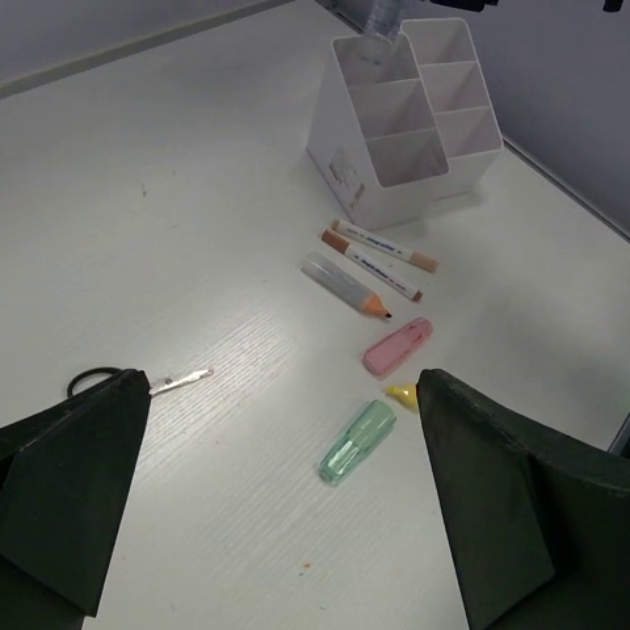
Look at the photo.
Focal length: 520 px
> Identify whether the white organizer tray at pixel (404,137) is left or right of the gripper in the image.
Right
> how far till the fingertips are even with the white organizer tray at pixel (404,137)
40.1cm
